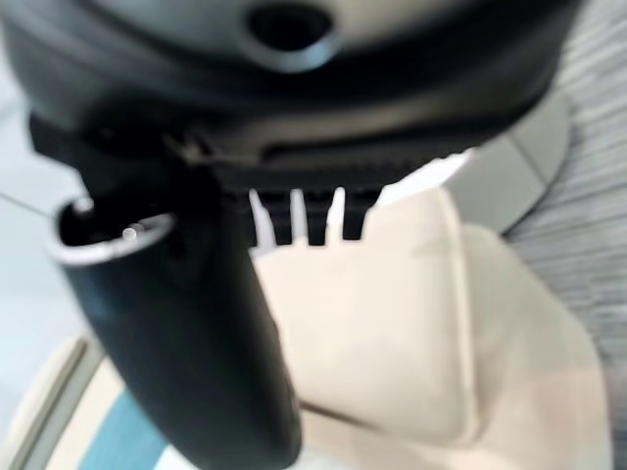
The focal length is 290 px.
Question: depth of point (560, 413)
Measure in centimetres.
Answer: 32.5 cm

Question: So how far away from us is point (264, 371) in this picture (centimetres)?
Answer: 7.4 cm

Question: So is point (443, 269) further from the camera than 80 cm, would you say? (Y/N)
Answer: N

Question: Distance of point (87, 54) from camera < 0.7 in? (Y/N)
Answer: N

